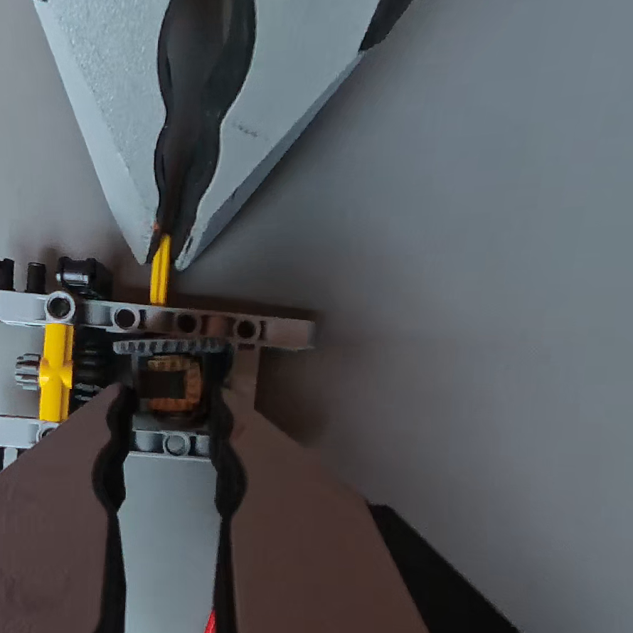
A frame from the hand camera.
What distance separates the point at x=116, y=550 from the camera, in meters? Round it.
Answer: Around 0.08 m.
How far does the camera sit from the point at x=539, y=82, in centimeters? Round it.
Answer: 19 cm or so.
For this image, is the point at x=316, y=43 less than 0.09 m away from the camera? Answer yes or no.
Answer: no
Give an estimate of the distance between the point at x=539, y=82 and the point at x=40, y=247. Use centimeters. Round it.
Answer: The distance is about 14 cm.
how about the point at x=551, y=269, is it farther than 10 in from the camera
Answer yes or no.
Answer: no
